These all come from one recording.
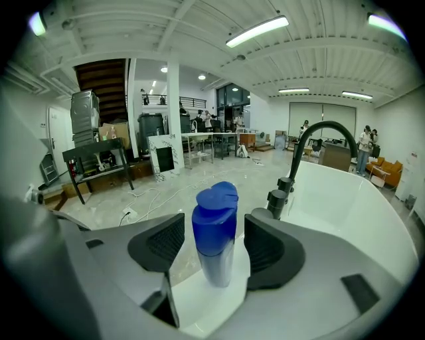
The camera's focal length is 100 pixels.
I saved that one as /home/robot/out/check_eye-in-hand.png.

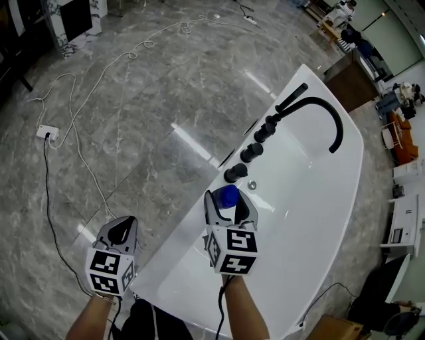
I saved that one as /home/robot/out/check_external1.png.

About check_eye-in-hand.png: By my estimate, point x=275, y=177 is 5.6 feet from the camera.
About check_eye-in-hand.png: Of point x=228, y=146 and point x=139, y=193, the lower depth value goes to point x=139, y=193.
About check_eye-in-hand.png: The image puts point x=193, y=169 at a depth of 7.2 feet.
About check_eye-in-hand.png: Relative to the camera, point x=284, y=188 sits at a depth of 0.9 feet.
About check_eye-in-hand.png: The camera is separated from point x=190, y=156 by 7.0 feet.
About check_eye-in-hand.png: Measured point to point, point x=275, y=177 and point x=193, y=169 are 5.5 feet apart.
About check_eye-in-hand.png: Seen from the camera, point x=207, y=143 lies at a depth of 11.7 feet.
